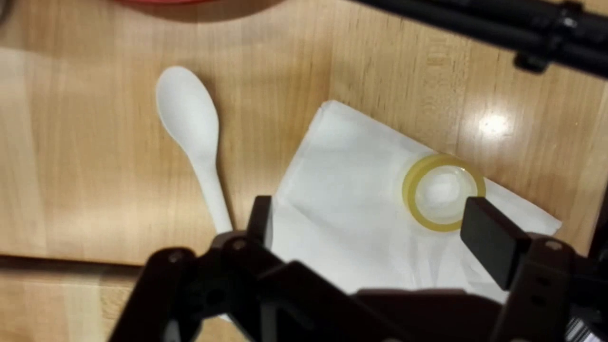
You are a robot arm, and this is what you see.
Prompt: Where in the image do you see the white spoon, and how far from the camera (in mm)?
Response: (188, 114), 206 mm

Prompt: Give a pixel on the yellowish tape roll, and its distance along the optical axis in mm.
Response: (409, 192), 214 mm

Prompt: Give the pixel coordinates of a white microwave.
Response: No white microwave in view, so I can't say.

Prompt: Give the depth of pixel (441, 328) relative to the camera.
Response: 82 mm

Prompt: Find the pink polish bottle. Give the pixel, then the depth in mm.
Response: I can't see the pink polish bottle here.

